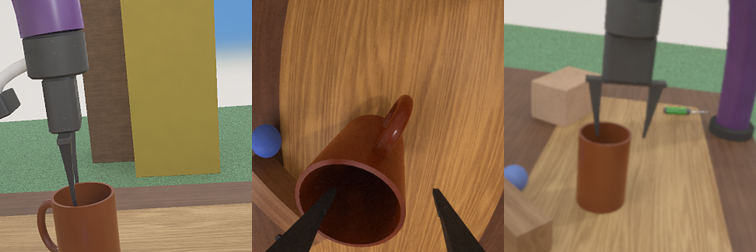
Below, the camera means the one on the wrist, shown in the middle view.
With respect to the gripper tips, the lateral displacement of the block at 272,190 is 133 mm left.
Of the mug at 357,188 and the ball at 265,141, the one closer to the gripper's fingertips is the mug.
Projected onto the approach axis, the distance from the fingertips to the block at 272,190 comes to 55 mm.
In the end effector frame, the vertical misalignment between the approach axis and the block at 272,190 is 49 mm down.
